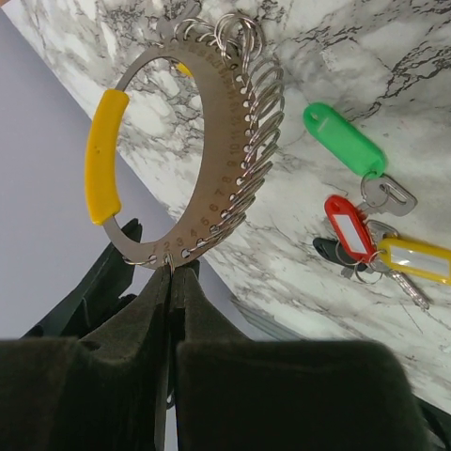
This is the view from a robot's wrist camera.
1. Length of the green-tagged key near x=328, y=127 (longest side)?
approx. 48 mm
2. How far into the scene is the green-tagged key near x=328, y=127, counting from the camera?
approx. 179 mm
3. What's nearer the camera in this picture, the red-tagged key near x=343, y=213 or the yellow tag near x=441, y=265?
the yellow tag
